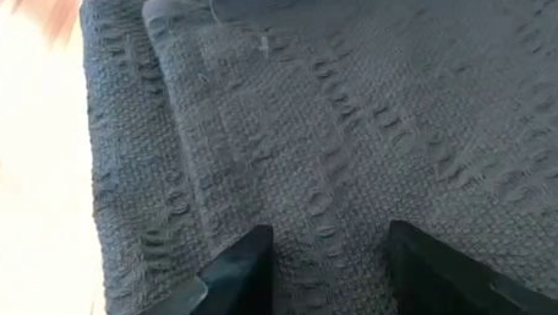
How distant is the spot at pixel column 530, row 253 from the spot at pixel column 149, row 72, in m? It comes to 0.14 metres.
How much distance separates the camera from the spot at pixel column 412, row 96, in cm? 13 centimetres, roughly.
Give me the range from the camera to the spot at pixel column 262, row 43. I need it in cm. Around 15 centimetres.
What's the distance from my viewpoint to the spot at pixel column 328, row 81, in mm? Roughly 138 millimetres.
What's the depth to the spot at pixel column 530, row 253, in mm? It's roughly 94 millimetres from the lens.
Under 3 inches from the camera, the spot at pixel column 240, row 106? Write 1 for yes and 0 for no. 0
